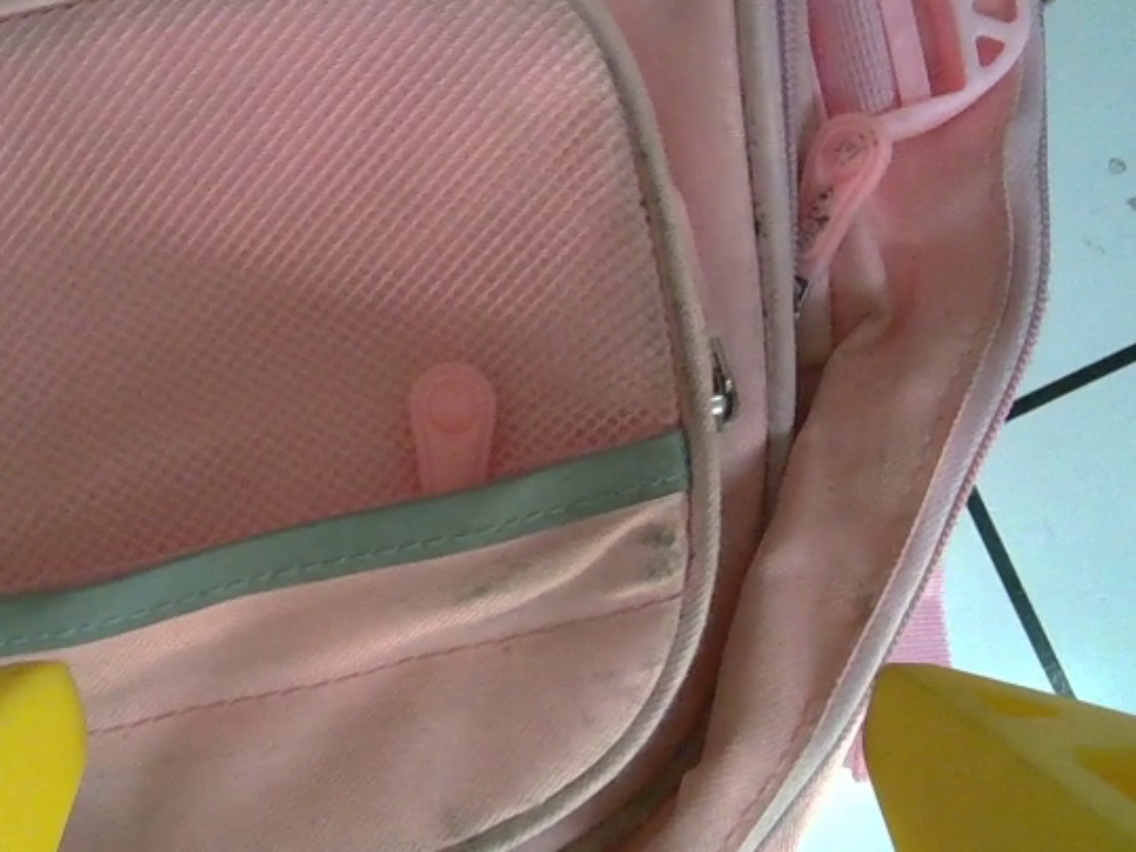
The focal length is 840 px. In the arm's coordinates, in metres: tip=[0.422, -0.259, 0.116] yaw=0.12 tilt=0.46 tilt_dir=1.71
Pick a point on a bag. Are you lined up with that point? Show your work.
Bag: pixel (301, 346)
Where the gripper would land: (471, 626)
Gap right in the image: about -0.027 m
Gap up in the image: about 0.043 m
Image right, in the arm's axes = (cos(yaw), sin(yaw)) = (cos(0.12), sin(0.12)) = (0.993, 0.120)
Image up, in the arm's axes = (-sin(yaw), cos(yaw)) = (-0.120, 0.993)
Move = gap right * image right + gap up * image up = -0.027 * (0.993, 0.120) + 0.043 * (-0.120, 0.993) = (-0.032, 0.039) m
Target = tip + move = (0.422, -0.259) + (-0.032, 0.039) = (0.390, -0.220) m
Length of the move = sqrt((-0.032)^2 + 0.039^2) = 0.050 m
Lined up (within 0.02 m)? 0.050 >= 0.02, so no
